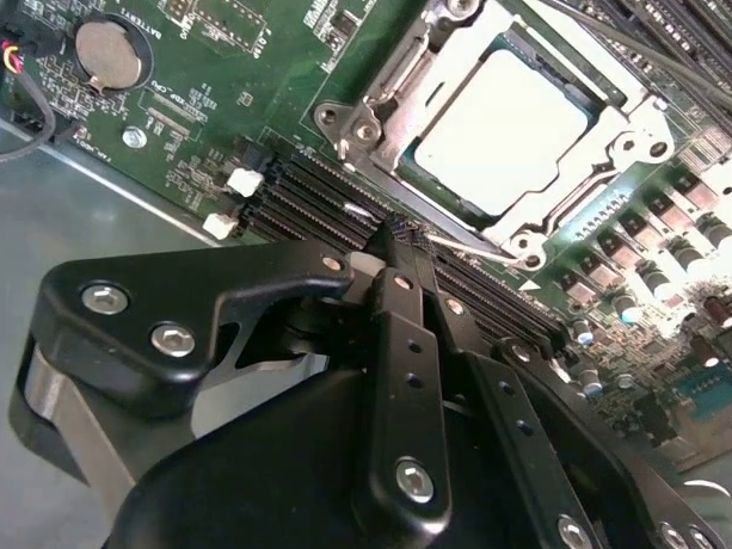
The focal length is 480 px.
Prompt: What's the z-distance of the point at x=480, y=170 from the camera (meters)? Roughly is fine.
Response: 0.16 m

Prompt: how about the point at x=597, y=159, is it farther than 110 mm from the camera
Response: Yes

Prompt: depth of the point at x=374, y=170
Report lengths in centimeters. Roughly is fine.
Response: 16 cm

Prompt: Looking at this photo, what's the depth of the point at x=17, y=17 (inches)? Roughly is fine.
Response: 6 in

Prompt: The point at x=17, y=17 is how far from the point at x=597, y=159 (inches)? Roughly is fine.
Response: 7 in

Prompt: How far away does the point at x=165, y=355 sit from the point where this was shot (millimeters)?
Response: 67 mm

